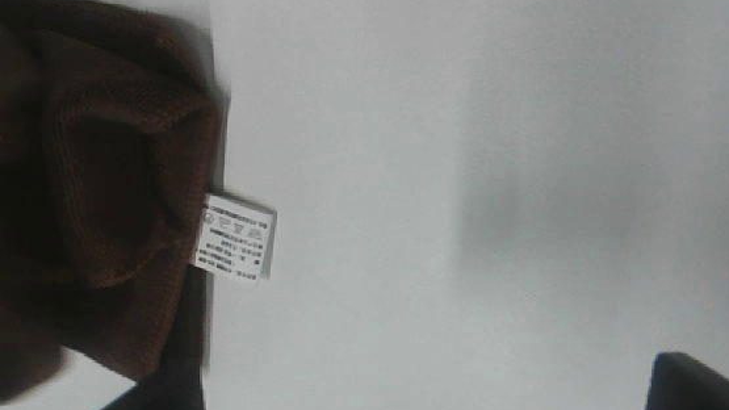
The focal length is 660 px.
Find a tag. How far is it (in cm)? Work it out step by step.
Location: (234, 239)
Endpoints: (228, 277), (245, 200)
Apparent size = sqrt((245 - 228)**2 + (277 - 200)**2) = 79 px
Real size ~ 2.8 cm
Distance from the camera = focal length * real size / apparent size = 660 * 2.8 / 79 = 23.4 cm
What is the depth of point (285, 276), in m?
0.218
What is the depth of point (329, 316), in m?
0.214
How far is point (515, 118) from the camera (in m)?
0.174
